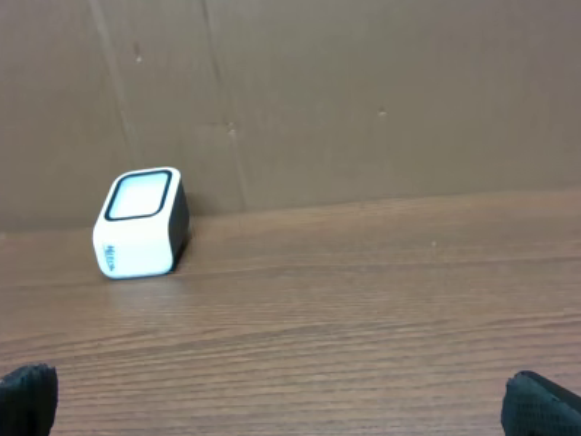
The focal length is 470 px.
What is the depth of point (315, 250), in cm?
53.4
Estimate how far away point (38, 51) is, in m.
0.623
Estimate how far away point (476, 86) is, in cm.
55.2
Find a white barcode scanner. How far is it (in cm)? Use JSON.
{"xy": [143, 222], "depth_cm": 52.4}
